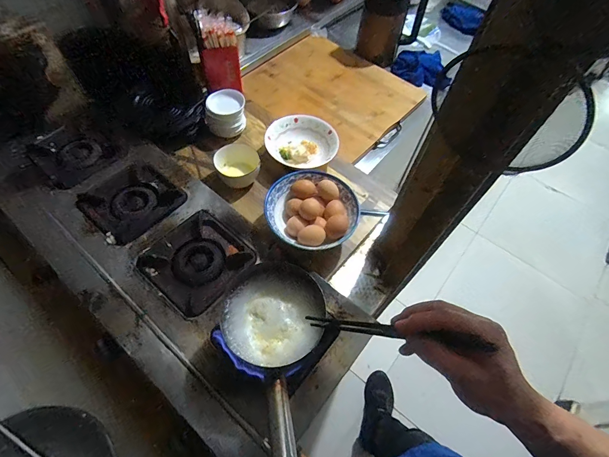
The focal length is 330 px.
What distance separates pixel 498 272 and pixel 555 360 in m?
0.51

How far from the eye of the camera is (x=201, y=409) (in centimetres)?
49.3

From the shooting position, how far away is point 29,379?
2.231 ft

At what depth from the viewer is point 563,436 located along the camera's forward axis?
0.984 feet

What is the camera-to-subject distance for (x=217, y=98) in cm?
81.6

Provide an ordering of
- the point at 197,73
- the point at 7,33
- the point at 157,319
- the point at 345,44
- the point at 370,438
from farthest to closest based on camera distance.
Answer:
the point at 345,44 > the point at 370,438 > the point at 197,73 > the point at 7,33 > the point at 157,319

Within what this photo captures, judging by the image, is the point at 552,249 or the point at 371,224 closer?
the point at 371,224

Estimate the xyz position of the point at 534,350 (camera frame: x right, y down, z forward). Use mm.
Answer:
(1227, 647, 1740)

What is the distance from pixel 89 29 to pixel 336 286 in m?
0.83

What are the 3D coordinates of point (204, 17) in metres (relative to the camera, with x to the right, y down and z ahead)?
(-0.237, -0.498, 0.772)

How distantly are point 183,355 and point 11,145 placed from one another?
0.65m

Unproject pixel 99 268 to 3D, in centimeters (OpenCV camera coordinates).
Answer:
(-38.3, 7.4, 61.0)

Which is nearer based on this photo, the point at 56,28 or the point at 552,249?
the point at 56,28

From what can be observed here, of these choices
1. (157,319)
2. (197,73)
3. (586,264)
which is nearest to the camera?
(157,319)

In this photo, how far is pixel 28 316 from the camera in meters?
0.77

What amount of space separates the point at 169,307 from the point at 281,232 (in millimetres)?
254

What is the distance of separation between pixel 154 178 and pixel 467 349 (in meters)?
0.69

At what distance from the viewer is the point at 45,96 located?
0.76 meters

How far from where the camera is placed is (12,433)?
52.3cm

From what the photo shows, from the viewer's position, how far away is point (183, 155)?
81.9 centimetres

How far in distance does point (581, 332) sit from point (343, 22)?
6.064 feet

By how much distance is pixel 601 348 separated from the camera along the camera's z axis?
1.60 meters

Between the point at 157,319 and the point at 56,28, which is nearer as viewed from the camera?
the point at 157,319
